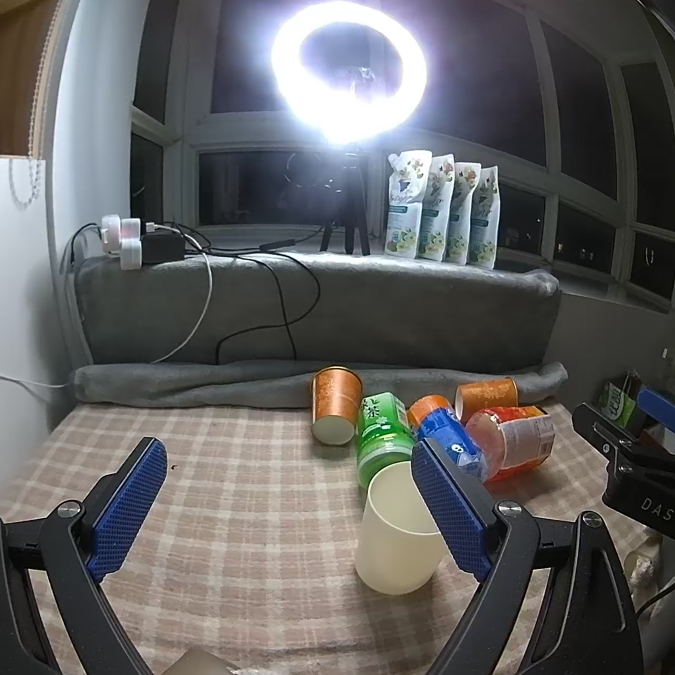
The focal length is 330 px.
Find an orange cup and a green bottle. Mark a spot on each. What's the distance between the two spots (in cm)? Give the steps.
Orange cup: pixel (334, 406), depth ~ 38.3 cm
Green bottle: pixel (384, 431), depth ~ 32.2 cm
Difference across the image ~ 4.8 cm
Depth difference = 38.3 - 32.2 = 6.1 cm
Total distance = sqrt(difference across the image**2 + depth difference**2) = sqrt(4.8**2 + 6.1**2) = 7.8 cm
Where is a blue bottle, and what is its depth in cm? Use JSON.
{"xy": [445, 431], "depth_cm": 31.9}
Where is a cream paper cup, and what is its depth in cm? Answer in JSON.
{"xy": [393, 539], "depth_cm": 17.9}
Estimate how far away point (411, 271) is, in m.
0.447
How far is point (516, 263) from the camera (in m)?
1.185
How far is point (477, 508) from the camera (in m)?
0.068
